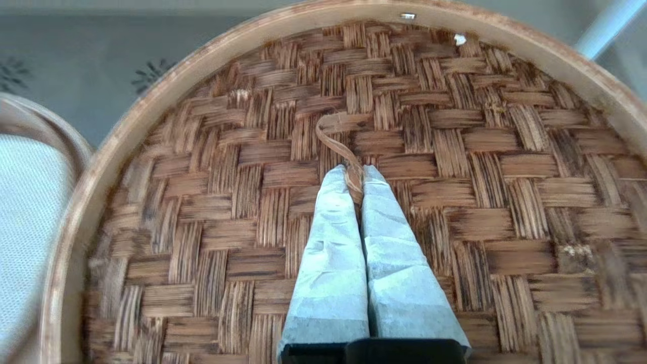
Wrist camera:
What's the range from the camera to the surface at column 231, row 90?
0.191 m, roughly.
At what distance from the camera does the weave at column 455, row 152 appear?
Roughly 0.158 m.
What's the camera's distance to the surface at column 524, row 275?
I'd estimate 0.134 m.
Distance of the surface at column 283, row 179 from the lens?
It's roughly 0.163 m from the lens.
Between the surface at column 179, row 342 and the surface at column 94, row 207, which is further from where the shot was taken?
The surface at column 94, row 207 is farther.
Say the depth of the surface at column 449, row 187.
0.150 m, roughly.
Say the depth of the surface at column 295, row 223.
Depth: 0.153 m.
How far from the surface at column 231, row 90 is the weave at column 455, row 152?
It's about 0.130 m.
